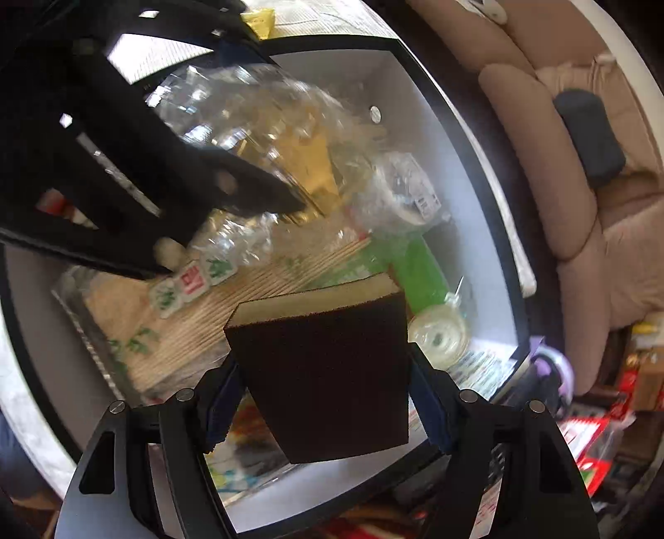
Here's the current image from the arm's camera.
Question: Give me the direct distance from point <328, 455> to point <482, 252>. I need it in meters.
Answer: approx 0.160 meters

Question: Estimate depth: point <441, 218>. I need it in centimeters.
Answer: Approximately 17.4 centimeters.

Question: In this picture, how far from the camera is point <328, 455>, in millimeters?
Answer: Close to 101 millimeters.

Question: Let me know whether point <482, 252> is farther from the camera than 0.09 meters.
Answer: yes

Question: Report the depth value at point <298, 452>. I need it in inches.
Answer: Its depth is about 3.9 inches.

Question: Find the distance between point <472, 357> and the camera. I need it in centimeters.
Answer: 17.0 centimeters from the camera.

